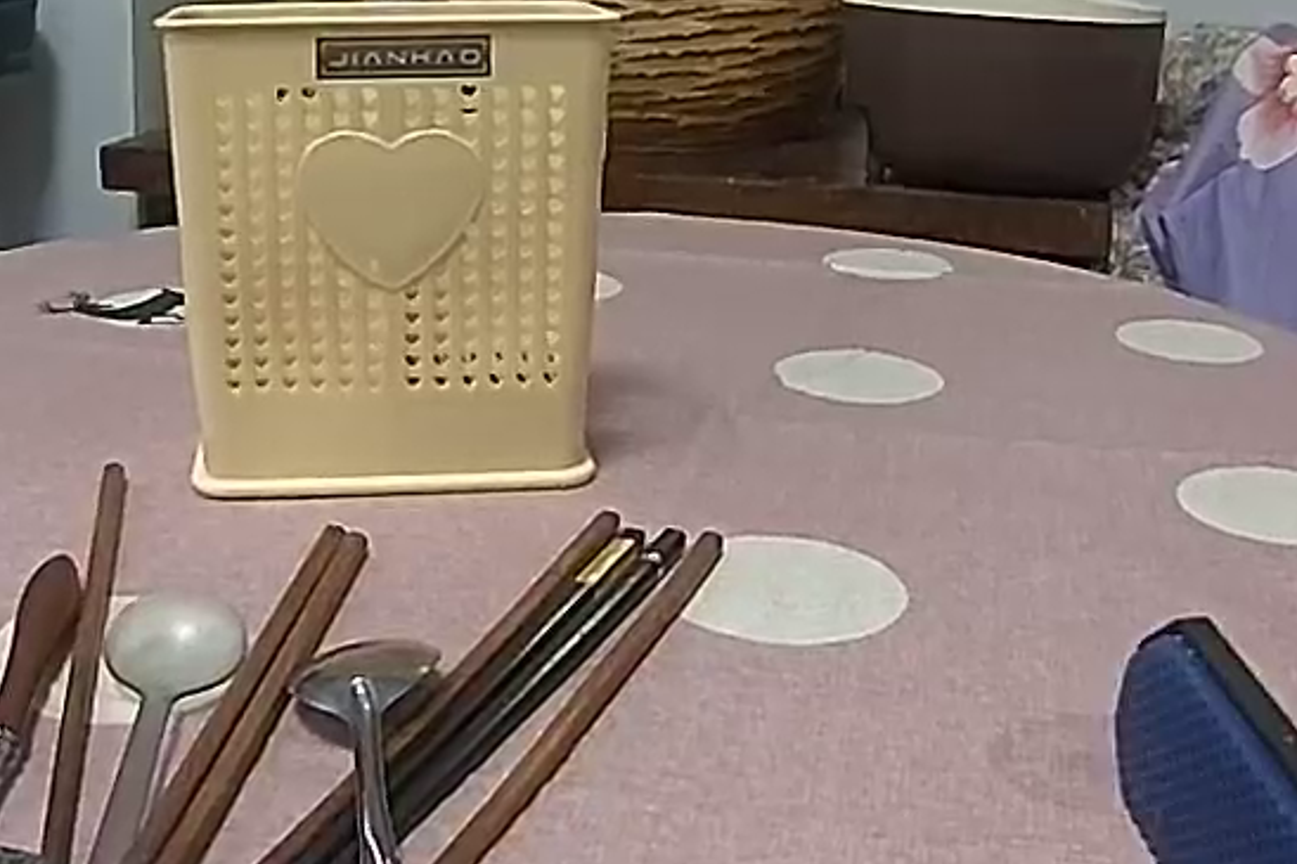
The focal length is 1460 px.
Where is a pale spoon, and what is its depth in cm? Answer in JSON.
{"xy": [159, 673], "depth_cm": 33.3}
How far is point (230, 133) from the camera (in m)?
0.436
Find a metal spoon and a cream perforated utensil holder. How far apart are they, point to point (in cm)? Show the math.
Metal spoon: pixel (382, 839), depth ≈ 27.3 cm
Cream perforated utensil holder: pixel (389, 247), depth ≈ 45.0 cm
Gap in the image plane ≈ 11.7 cm
Depth gap = 45.0 − 27.3 = 17.7 cm
Straight-line distance = √(gap in the image plane² + depth gap²) = √(11.7² + 17.7²) = 21.2 cm
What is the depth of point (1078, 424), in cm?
52.9
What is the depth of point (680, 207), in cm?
103.0
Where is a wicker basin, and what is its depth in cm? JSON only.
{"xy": [715, 46], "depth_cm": 107.9}
